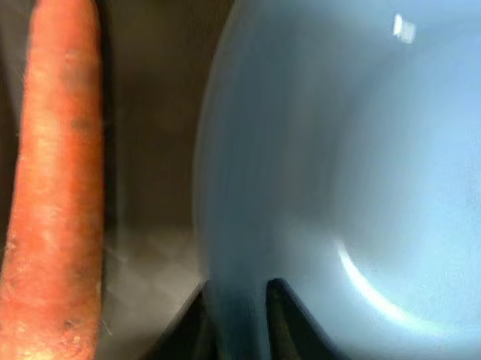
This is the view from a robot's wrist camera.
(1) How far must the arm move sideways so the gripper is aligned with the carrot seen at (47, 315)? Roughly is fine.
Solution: 6 cm left
